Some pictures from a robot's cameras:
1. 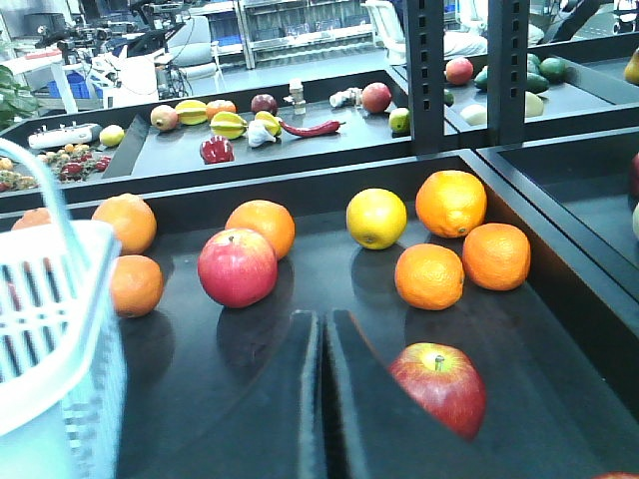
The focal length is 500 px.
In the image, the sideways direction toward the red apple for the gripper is right.
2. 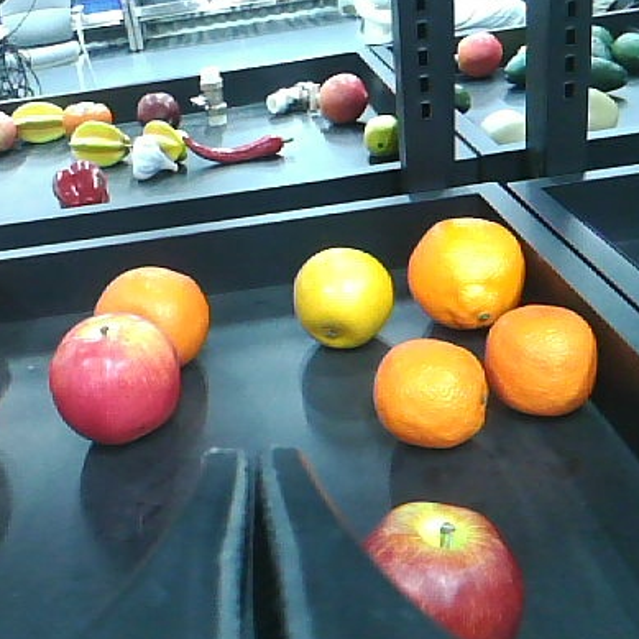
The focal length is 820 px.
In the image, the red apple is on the right.
